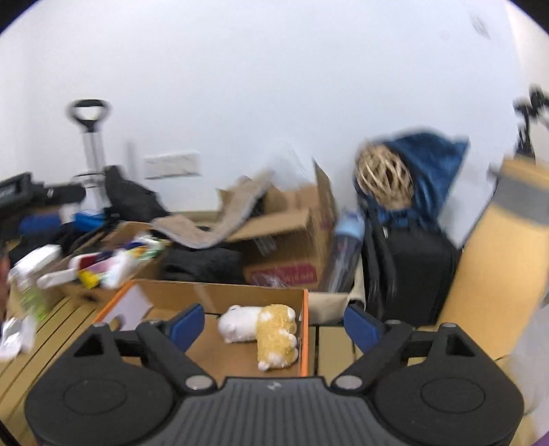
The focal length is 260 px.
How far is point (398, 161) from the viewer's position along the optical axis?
0.644 metres

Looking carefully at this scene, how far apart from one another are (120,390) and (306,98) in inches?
35.28

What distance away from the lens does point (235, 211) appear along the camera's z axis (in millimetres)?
590

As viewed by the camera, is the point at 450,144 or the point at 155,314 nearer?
the point at 155,314

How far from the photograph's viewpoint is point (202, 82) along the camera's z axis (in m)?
0.761

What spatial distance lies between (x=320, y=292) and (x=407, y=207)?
15.75 inches

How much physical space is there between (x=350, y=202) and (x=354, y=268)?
1.441 ft

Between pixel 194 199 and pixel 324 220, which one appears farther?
pixel 194 199

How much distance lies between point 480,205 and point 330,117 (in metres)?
0.709

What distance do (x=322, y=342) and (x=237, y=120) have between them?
0.769m

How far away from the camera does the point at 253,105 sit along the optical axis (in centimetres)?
78.4

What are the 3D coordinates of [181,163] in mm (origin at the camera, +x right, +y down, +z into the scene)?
(-367, -332, 911)

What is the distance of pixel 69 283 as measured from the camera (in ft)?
1.414

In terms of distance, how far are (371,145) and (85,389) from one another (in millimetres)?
828

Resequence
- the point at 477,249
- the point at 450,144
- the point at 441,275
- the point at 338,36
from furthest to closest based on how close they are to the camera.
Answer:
the point at 338,36, the point at 450,144, the point at 441,275, the point at 477,249

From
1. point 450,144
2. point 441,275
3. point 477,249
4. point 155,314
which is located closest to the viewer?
point 477,249

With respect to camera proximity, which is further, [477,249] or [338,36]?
[338,36]

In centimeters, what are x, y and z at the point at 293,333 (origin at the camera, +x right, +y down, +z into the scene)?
(2.6, 12.3, 35.4)

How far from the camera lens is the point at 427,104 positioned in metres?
0.678

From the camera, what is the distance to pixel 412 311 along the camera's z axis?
20.85 inches

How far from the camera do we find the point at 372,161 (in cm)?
69.1

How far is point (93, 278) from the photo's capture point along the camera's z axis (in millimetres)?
431

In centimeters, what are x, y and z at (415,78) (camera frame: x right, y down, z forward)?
(48.8, -59.6, 64.3)
